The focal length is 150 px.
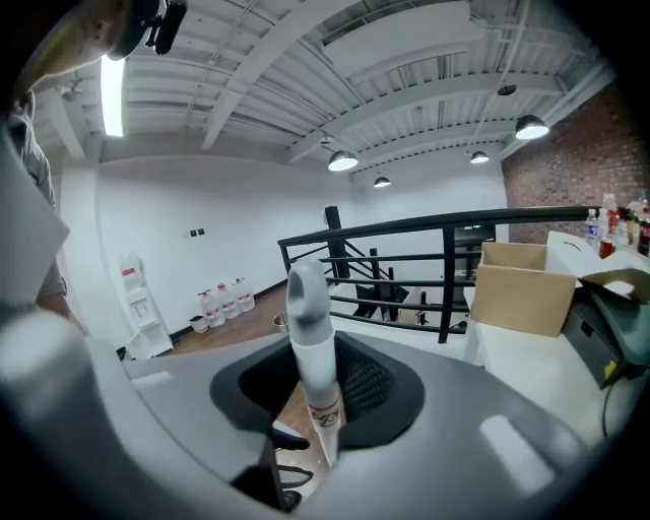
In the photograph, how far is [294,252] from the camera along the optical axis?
11.099 ft

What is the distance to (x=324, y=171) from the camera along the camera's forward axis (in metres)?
4.351

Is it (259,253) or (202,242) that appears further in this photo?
(259,253)

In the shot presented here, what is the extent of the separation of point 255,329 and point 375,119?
11.884ft

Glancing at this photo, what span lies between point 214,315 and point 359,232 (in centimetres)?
221.4

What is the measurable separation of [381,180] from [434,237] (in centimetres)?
272.8

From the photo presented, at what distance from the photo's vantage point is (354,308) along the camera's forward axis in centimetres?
255.4

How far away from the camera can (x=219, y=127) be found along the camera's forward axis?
148.8cm

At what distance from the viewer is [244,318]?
2022 mm

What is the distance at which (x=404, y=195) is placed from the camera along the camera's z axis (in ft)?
16.031

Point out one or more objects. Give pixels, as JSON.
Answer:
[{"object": "handle", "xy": [310, 336]}]

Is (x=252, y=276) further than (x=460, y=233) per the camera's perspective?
No

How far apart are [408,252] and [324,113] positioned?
5.061 metres

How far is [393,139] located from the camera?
323.4 centimetres

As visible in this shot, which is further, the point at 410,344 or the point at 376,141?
the point at 376,141

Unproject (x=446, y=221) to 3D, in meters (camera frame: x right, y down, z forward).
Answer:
(0.667, -0.177, 0.675)

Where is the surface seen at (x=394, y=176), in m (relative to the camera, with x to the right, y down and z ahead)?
(2.661, -2.867, 4.898)

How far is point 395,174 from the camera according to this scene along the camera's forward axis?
4.850 m
